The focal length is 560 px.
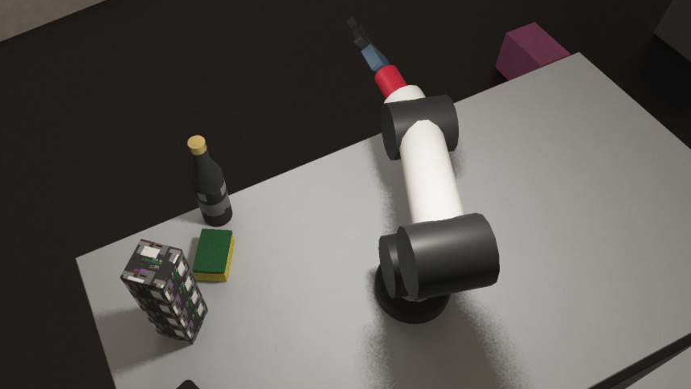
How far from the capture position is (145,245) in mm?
840

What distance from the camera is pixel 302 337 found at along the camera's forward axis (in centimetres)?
100.3

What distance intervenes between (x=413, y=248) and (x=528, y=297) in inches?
16.14

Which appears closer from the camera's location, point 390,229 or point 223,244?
point 223,244

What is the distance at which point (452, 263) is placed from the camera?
76.2 cm

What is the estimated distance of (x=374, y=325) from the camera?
3.343 feet

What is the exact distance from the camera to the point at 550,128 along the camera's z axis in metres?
1.308

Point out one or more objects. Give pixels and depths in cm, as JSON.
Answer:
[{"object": "box", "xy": [165, 290], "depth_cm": 81.6}, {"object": "sponge", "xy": [214, 255], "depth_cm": 104.7}, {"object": "bottle", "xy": [209, 185], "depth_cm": 101.6}]

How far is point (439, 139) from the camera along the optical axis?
96.7 centimetres

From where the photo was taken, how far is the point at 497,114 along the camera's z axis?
1328 millimetres

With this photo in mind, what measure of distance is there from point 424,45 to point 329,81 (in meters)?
0.551

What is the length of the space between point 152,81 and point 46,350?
4.286 feet

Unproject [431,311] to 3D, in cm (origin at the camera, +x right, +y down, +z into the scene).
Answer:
(15.5, 21.0, 100.1)

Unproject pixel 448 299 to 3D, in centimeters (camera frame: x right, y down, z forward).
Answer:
(18.9, 19.2, 101.9)

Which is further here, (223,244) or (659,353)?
(223,244)

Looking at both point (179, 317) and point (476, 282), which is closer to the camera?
point (476, 282)

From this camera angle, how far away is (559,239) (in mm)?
1134

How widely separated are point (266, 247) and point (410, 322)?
1.042 ft
